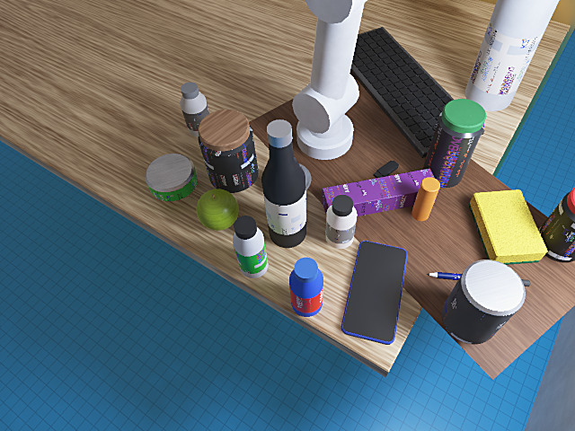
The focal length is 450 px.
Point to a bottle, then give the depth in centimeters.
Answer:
[193, 107], 79.9 centimeters

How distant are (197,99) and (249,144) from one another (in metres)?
0.164

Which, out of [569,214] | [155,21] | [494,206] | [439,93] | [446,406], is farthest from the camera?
[446,406]

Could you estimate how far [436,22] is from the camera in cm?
102.5

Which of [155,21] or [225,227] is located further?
[155,21]

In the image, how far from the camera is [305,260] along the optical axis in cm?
57.5

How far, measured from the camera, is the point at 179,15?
1.088 m

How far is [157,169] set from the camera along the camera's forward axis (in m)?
0.769

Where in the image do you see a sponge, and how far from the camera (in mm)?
(507, 227), 675 mm

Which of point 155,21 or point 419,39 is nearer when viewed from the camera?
point 419,39

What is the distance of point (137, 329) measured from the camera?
132.4 cm

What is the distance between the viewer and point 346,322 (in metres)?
0.629

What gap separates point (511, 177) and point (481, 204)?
3.299 ft

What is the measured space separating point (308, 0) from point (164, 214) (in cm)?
40.2

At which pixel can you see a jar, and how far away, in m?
[228,150], 0.688 m

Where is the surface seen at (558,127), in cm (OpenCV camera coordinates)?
(101.9, -33.3, 169.9)

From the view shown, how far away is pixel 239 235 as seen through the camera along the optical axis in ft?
1.963

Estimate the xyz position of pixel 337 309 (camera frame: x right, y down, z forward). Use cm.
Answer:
(7.2, 13.5, 65.0)

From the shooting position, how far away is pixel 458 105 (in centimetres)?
66.8

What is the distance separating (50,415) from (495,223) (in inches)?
47.06
